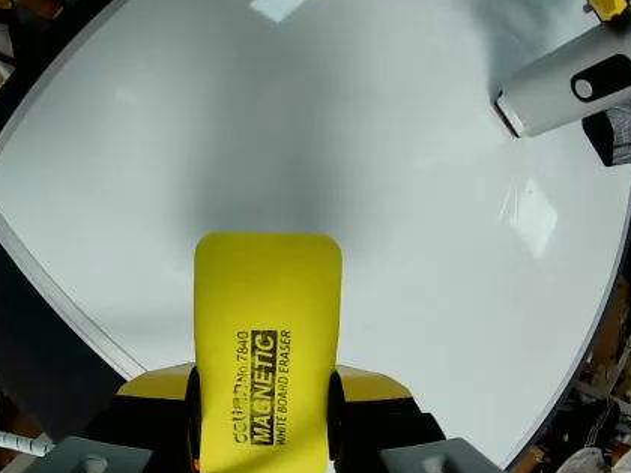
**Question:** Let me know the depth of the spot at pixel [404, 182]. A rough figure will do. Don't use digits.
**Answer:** Twenty-one centimetres.

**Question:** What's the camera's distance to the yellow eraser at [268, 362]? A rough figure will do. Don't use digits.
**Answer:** Nine centimetres.

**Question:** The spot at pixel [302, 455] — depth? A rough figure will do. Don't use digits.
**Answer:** Nine centimetres.

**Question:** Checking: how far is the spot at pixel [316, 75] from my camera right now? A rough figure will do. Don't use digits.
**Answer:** Twenty centimetres.

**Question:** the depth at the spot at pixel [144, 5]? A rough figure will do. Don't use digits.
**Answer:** Seventeen centimetres.

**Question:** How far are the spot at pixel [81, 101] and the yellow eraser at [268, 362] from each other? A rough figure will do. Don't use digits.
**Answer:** Twenty-two centimetres.

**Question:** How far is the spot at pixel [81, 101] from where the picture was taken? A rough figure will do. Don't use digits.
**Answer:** Seventeen centimetres.

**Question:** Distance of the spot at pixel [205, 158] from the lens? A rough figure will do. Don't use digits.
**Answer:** Eighteen centimetres.

